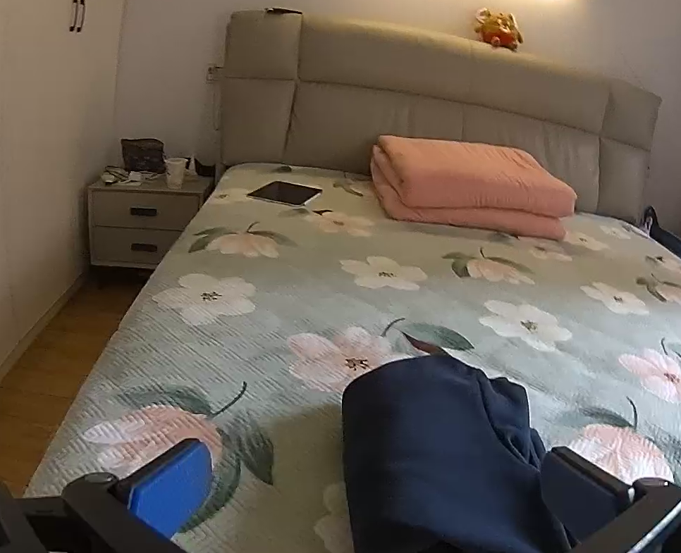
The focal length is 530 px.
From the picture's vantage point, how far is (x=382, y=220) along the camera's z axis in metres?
1.559

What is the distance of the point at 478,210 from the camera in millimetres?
1595

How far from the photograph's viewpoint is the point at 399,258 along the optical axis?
128.2 cm

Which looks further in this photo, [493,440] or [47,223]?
[47,223]

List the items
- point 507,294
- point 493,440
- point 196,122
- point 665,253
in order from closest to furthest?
point 493,440, point 507,294, point 665,253, point 196,122

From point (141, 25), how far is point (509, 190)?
1.647m

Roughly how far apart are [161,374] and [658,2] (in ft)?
8.504

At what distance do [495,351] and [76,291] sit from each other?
5.583 ft

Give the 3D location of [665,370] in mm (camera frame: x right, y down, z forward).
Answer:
(658, 185, 898)

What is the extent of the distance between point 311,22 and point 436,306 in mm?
1396

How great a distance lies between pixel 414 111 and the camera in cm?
199.8

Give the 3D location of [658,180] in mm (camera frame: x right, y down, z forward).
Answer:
(1567, -505, 2226)

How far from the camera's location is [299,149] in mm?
1981

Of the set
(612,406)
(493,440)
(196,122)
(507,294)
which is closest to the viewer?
(493,440)

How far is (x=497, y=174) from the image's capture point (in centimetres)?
162.0

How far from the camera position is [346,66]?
1.936 m

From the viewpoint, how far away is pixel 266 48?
6.188 ft

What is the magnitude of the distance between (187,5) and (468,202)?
1436 millimetres

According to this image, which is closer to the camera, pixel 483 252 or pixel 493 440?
pixel 493 440

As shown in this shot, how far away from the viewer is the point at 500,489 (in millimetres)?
506

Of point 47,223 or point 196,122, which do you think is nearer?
point 47,223

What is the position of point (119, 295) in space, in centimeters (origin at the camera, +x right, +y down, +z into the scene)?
(-89.4, 6.6, 197.6)

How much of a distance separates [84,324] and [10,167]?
667 mm
